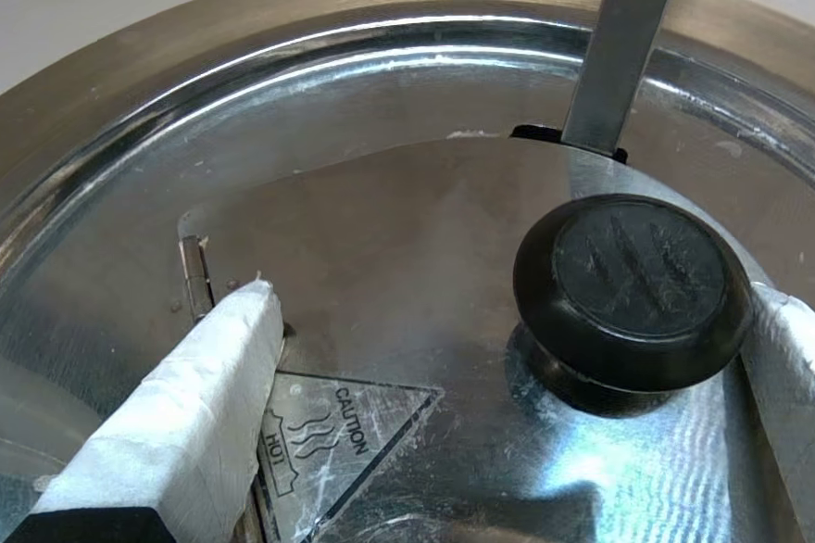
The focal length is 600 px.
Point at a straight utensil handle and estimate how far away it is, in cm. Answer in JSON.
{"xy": [613, 74], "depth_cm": 13.8}
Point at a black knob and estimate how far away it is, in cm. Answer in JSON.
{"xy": [633, 287], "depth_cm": 10.6}
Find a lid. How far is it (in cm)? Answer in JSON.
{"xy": [434, 242], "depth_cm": 13.6}
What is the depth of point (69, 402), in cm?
12.1
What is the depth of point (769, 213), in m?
0.146
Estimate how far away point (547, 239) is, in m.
0.111
